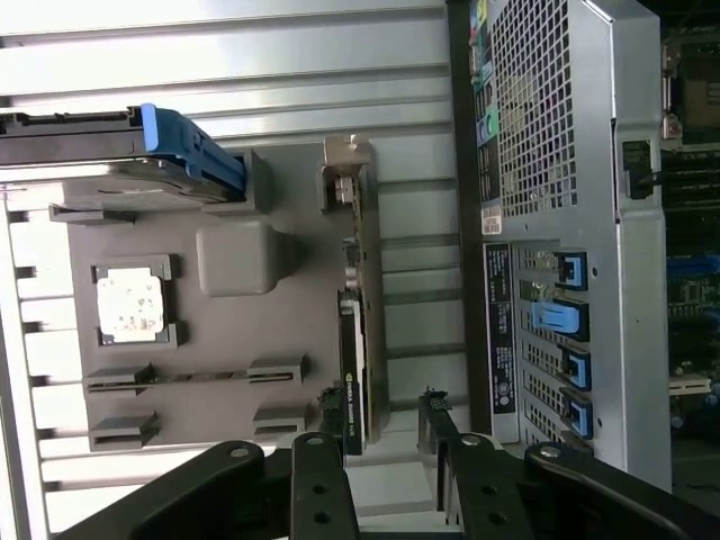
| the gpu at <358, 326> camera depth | 0.240 metres |
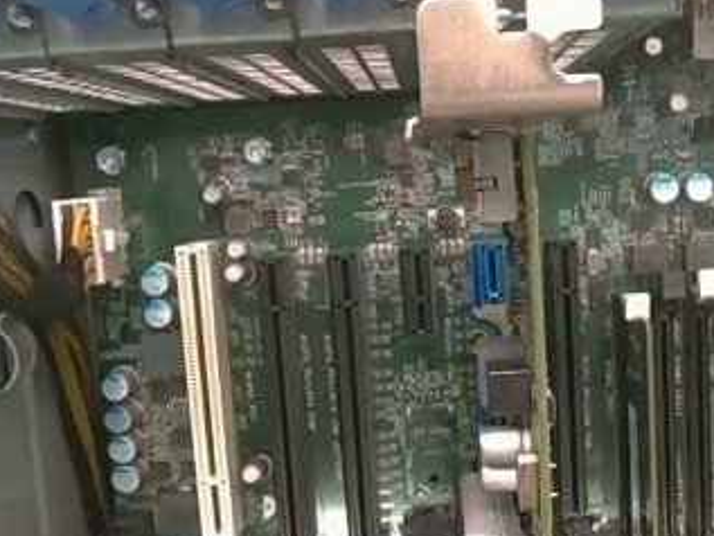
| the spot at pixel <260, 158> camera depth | 0.253 metres |
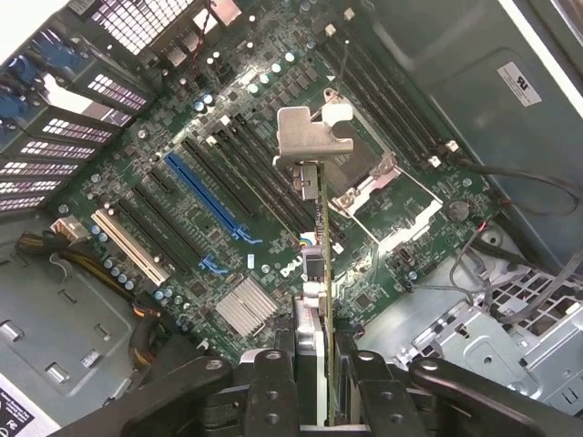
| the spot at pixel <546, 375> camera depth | 0.276 metres |
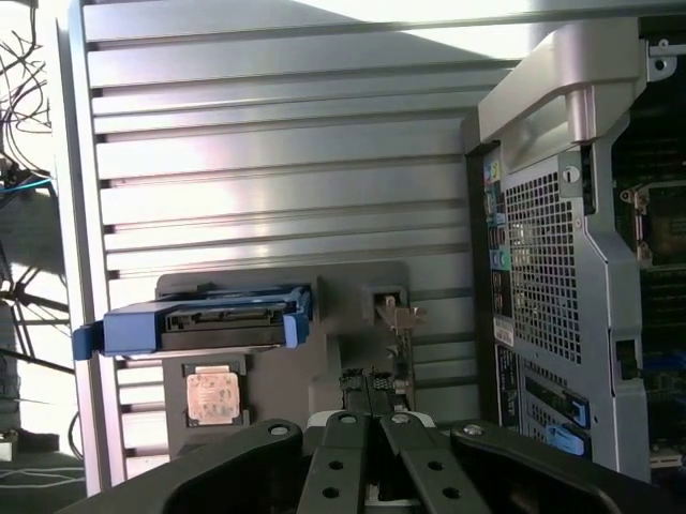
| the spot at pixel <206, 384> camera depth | 0.352 metres |
